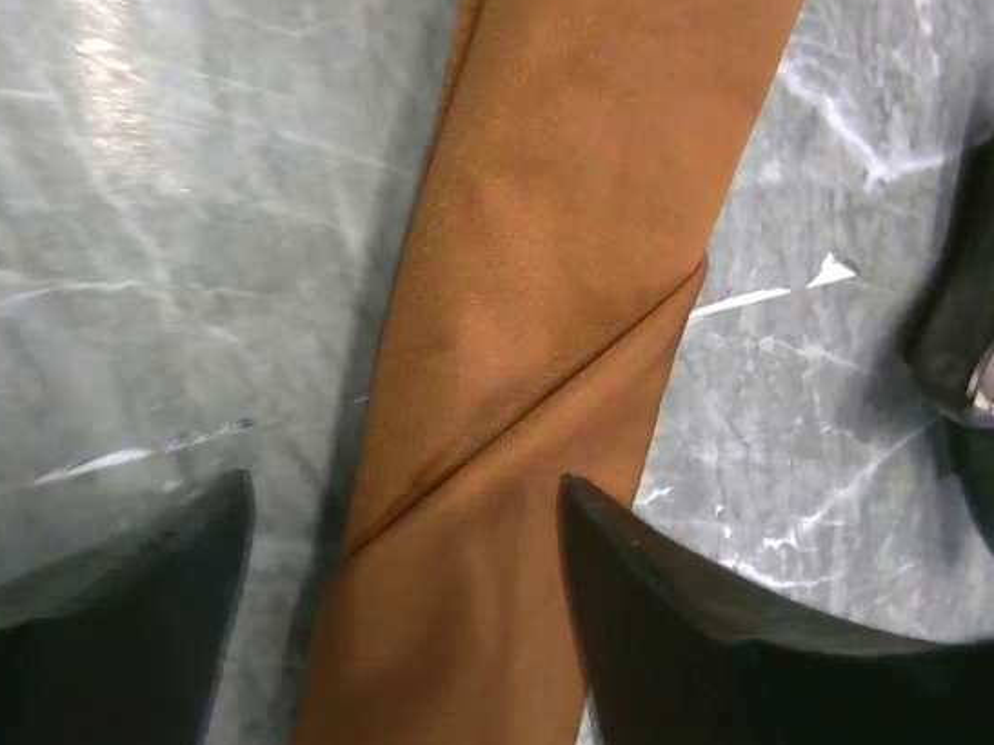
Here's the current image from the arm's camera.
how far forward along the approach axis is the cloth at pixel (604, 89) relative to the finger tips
The cloth at pixel (604, 89): 6.8 centimetres.
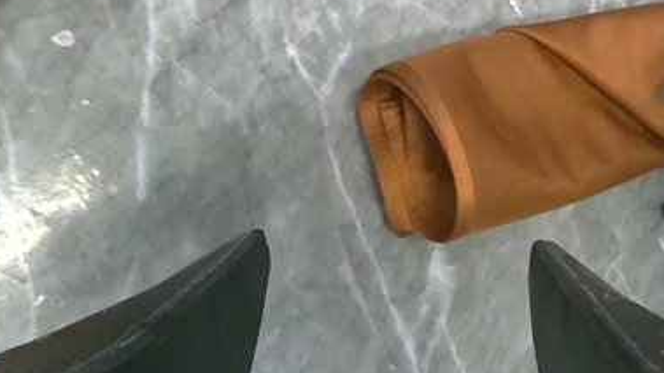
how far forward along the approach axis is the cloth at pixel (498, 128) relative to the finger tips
The cloth at pixel (498, 128): 11.8 centimetres.
